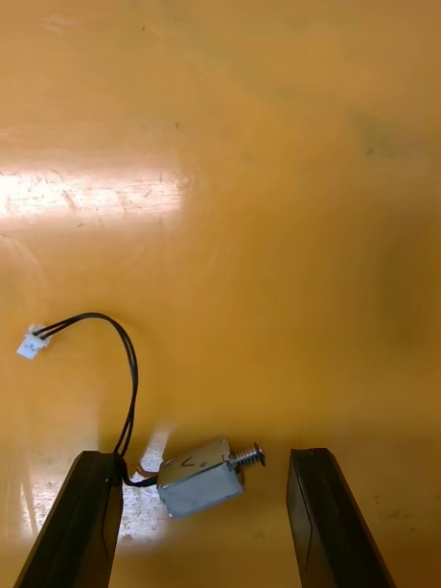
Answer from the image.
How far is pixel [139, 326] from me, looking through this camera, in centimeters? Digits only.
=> 10
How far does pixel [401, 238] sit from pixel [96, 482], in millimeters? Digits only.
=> 94
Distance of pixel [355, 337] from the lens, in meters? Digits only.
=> 0.10
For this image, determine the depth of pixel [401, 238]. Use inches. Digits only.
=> 4
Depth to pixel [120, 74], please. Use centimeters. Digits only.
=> 8
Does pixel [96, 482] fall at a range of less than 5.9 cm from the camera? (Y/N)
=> N.
